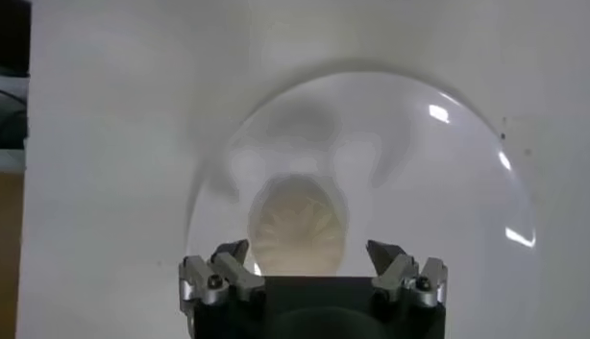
Input: With the point at (83, 60) as zero, what's the depth of the point at (528, 108)?
[A] 49 millimeters [B] 24 millimeters
Output: A
Input: Where along the depth axis is the bun seen at (299, 226), counting from the camera?
[A] 283 millimeters [B] 493 millimeters
Output: A
Input: The point at (433, 174) is how far from the camera?
[A] 301 millimeters [B] 504 millimeters [C] 1413 millimeters [D] 844 millimeters
Output: A
Input: Camera-wise, the point at (74, 328) or the point at (528, 324), which is closer?
[A] the point at (528, 324) [B] the point at (74, 328)
Output: B
